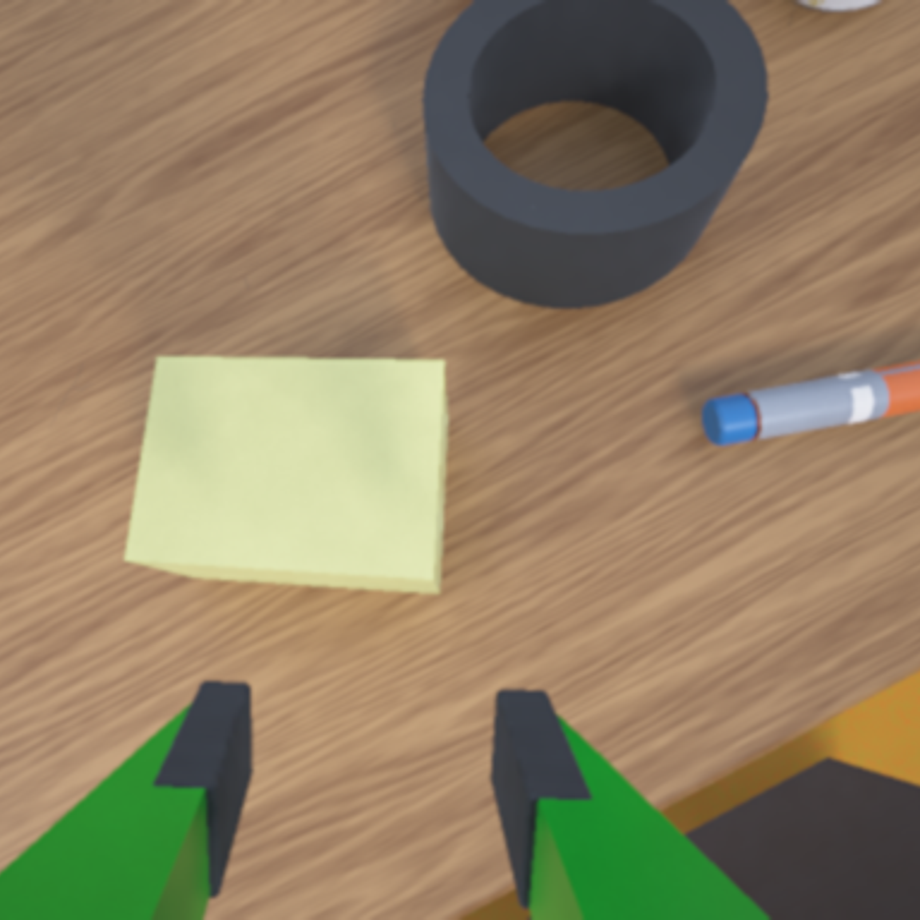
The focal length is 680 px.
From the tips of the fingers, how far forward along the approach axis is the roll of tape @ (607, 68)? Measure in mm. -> The roll of tape is 174 mm ahead.
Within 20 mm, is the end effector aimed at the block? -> No.
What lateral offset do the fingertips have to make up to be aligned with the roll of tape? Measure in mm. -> For the roll of tape: 84 mm to the right.
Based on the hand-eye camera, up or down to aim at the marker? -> Move the hand up.
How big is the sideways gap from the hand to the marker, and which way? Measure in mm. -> It comes to 145 mm to the right.
